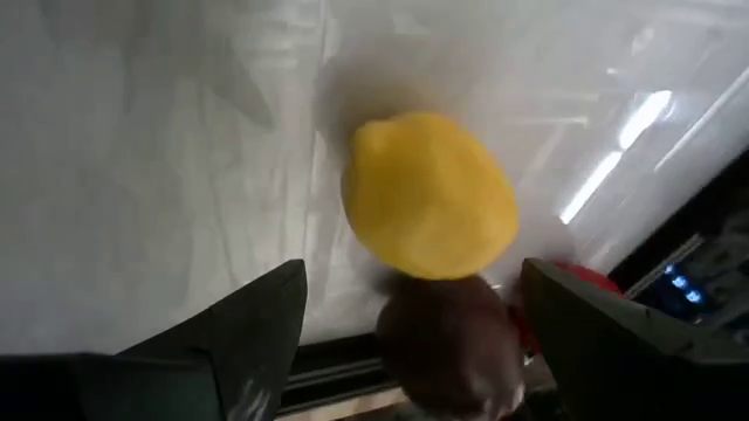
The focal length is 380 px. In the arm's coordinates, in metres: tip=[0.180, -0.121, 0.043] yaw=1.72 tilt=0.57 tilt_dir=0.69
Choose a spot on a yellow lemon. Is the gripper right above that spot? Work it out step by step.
Yellow lemon: at (431, 193)
Going straight down, the gripper lands at: (408, 260)
Gap right in the picture ≈ 0.008 m
Gap up in the picture ≈ 0.019 m
Picture right, in the arm's axes = (cos(yaw), sin(yaw)) = (cos(1.72), sin(1.72)) = (-0.149, 0.989)
Picture up, in the arm's axes = (-sin(yaw), cos(yaw)) = (-0.989, -0.149)
Move = gap right × picture right + gap up × picture up = 0.008 × (-0.149, 0.989) + 0.019 × (-0.989, -0.149) = (-0.020, 0.005) m
New position = tip + move = (0.180, -0.121) + (-0.020, 0.005) = (0.160, -0.116) m
Length of the move = √((-0.020)² + 0.005²) = 0.021 m
Lined up (within 0.02 m)? 0.021 ≥ 0.02, so no
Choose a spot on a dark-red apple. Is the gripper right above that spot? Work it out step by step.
Dark-red apple: at (451, 340)
Going straight down, the gripper lands at: (408, 260)
Gap right in the picture ≈ 0.025 m
Gap up in the picture ≈ -0.077 m
Picture right, in the arm's axes = (cos(yaw), sin(yaw)) = (cos(1.72), sin(1.72)) = (-0.149, 0.989)
Picture up, in the arm's axes = (-sin(yaw), cos(yaw)) = (-0.989, -0.149)
Move = gap right × picture right + gap up × picture up = 0.025 × (-0.149, 0.989) + (-0.077) × (-0.989, -0.149) = (0.072, 0.036) m
New position = tip + move = (0.180, -0.121) + (0.072, 0.036) = (0.252, -0.085) m
Length of the move = √(0.072² + 0.036²) = 0.080 m
Lined up (within 0.02 m)? 0.080 ≥ 0.02, so no
